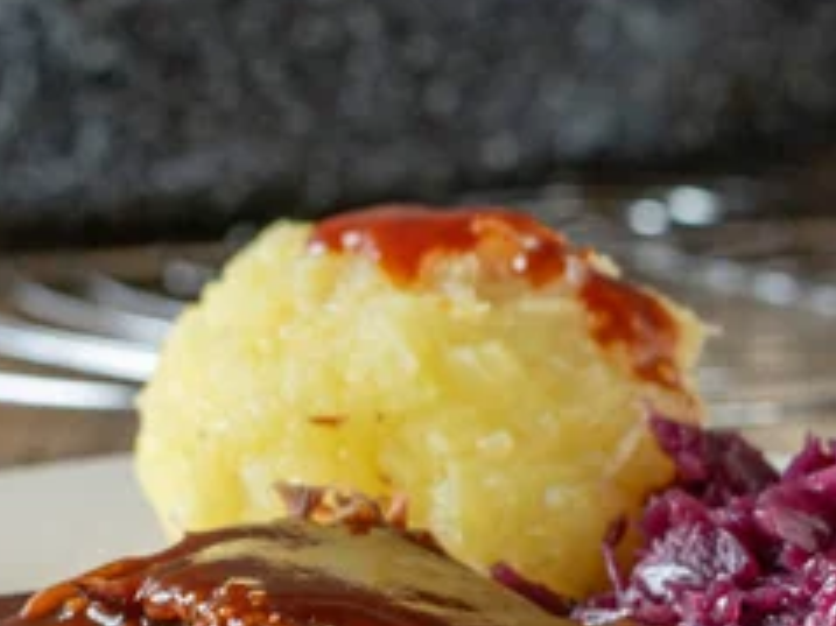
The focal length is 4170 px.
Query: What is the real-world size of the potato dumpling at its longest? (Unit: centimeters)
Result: 8.1
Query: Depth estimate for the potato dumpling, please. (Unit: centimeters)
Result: 62.2
